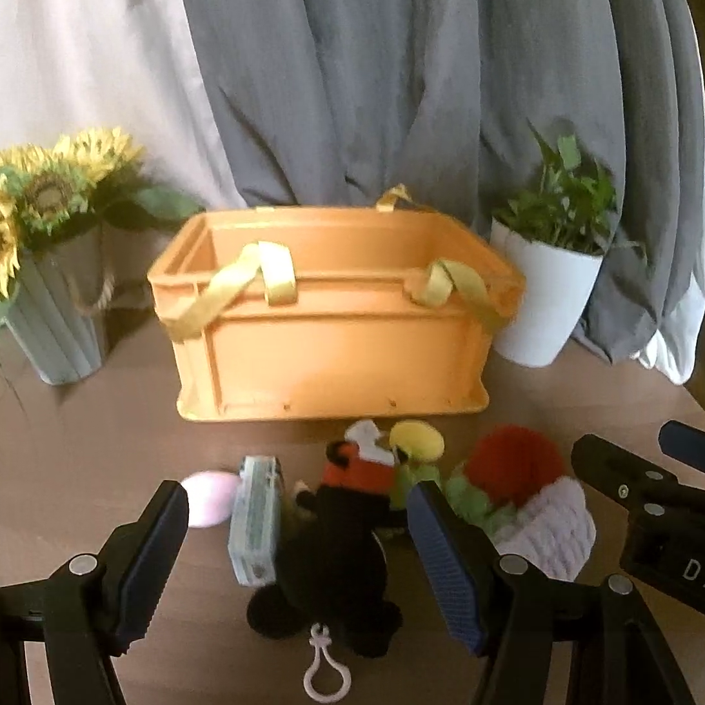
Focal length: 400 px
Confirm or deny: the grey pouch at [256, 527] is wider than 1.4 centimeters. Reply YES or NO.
YES.
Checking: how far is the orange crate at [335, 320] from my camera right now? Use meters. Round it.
0.29 meters.
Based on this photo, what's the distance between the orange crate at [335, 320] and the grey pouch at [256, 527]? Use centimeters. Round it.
16 centimeters.
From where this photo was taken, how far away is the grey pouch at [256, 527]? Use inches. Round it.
8 inches.
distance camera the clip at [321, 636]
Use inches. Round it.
8 inches.
